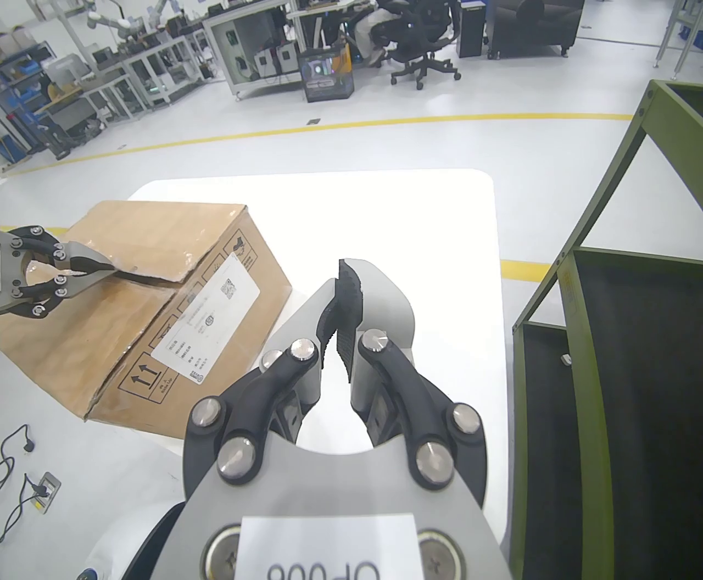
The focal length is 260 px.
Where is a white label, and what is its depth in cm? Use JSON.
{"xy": [205, 316], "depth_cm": 28.0}
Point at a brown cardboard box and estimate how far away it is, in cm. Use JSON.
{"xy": [125, 334], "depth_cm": 22.2}
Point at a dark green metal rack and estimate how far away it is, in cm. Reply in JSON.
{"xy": [597, 341], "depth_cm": 43.3}
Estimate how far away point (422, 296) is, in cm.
36.4
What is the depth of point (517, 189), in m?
1.316
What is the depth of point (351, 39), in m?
2.776
